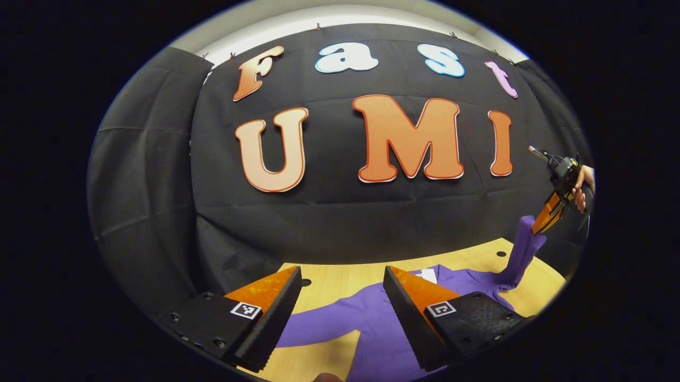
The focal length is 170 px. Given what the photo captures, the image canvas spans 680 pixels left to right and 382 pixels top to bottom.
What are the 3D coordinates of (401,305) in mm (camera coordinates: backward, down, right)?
(-87, 85, 42)

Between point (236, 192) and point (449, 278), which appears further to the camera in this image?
point (236, 192)

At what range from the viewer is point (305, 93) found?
50.1 centimetres

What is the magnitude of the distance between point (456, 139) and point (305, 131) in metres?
0.519

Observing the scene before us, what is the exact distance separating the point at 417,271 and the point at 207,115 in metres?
1.214

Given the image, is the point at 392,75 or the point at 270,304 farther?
the point at 392,75

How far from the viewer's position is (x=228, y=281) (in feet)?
2.165

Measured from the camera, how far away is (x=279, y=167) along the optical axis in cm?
58.6

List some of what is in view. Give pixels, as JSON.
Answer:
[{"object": "sleeve", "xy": [523, 249]}]

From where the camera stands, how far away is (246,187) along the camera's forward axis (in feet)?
2.039

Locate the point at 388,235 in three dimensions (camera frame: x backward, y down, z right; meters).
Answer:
(-0.626, 0.178, 0.188)

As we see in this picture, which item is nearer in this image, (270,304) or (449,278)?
(270,304)

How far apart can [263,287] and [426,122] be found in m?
0.597

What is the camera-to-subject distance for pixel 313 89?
1.616 ft

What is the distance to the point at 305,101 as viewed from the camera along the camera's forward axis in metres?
0.507

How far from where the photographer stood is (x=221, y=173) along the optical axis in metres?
0.608

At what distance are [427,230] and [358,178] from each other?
0.364 meters

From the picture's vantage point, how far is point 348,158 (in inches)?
21.15
